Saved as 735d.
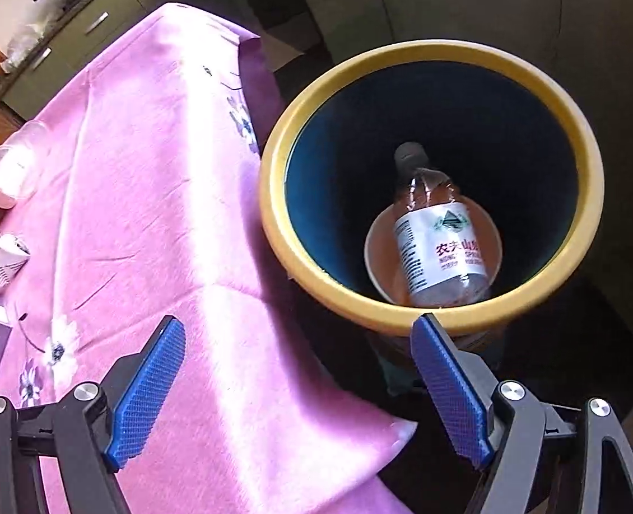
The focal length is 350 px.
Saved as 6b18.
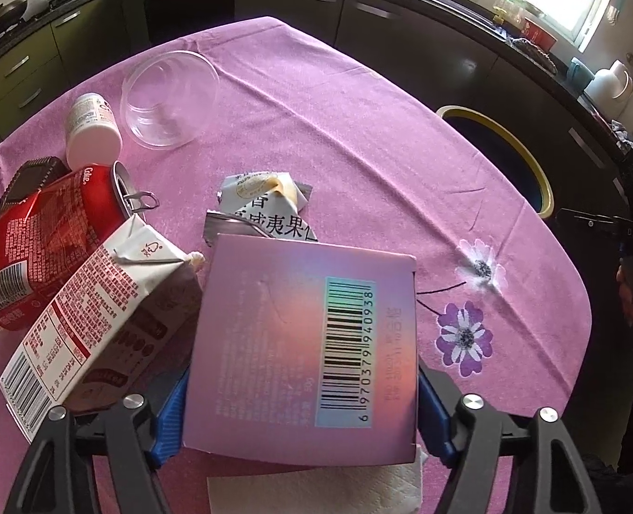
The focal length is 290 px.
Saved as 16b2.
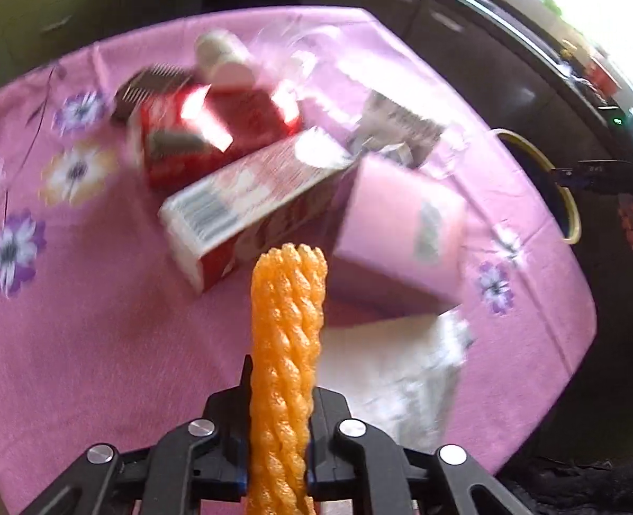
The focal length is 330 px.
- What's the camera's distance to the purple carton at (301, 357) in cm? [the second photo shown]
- Approx. 8.5 cm.
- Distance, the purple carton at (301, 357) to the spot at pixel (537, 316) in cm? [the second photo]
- Approx. 20.6 cm.
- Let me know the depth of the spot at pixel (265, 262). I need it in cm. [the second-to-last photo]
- Approx. 9.7 cm.
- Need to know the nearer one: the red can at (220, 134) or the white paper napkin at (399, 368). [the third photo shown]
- The white paper napkin.
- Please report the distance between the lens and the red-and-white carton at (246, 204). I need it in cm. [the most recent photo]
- Approx. 15.7 cm.
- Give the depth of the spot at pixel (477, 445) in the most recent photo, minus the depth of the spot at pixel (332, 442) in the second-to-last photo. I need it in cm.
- 10.5 cm.
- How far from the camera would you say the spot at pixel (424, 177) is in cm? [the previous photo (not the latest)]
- Approx. 21.8 cm.
